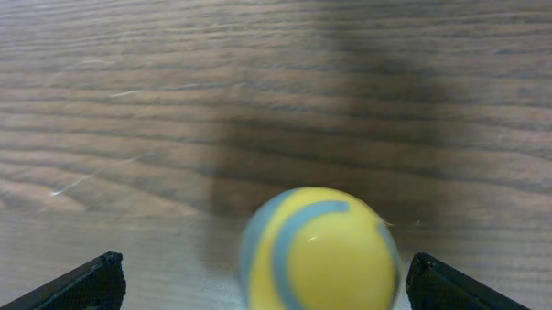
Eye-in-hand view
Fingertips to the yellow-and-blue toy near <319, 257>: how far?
0.8 inches
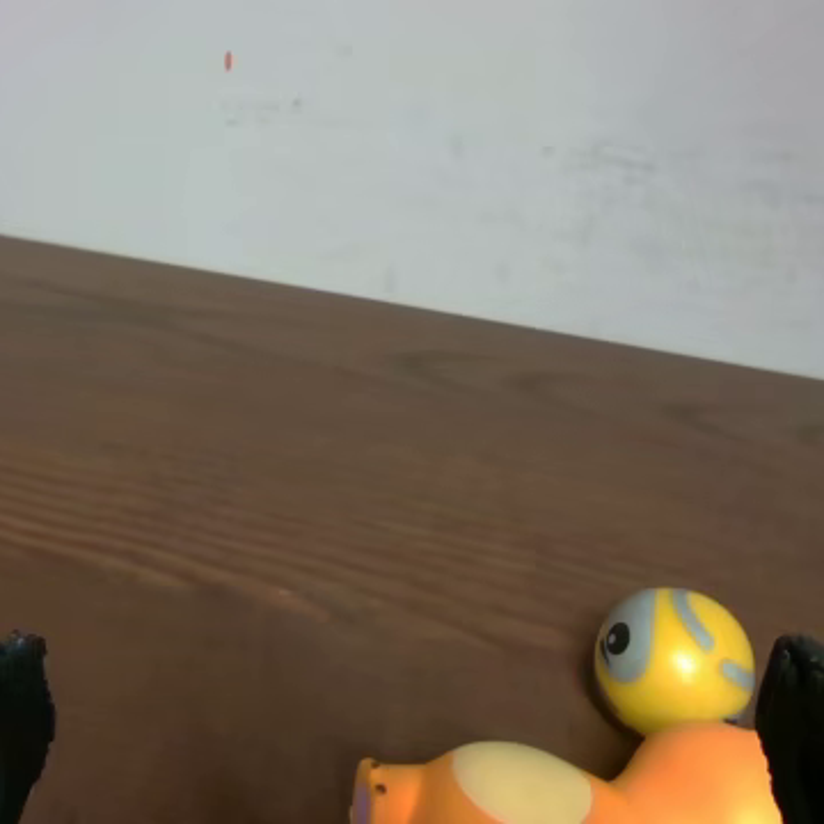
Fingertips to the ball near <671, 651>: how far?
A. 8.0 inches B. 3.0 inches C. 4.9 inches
A
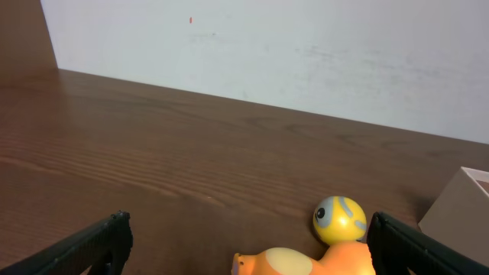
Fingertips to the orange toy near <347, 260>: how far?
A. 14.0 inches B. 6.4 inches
B
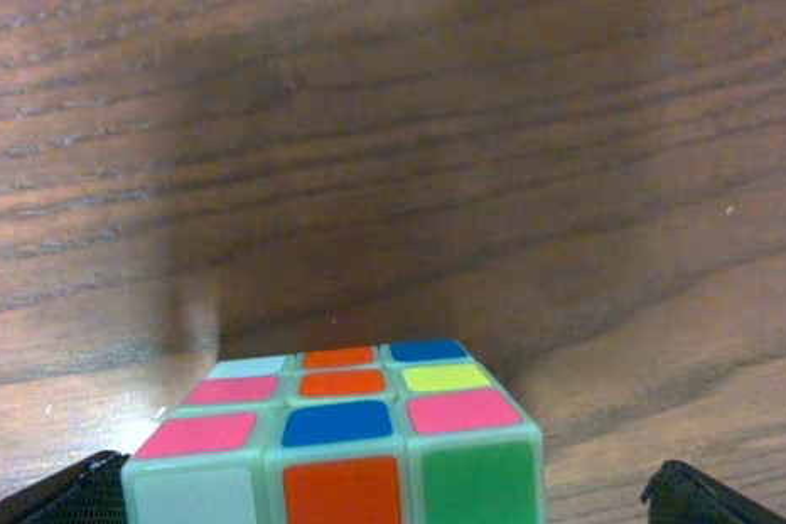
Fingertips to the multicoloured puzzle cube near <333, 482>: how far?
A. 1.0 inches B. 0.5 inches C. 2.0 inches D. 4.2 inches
A
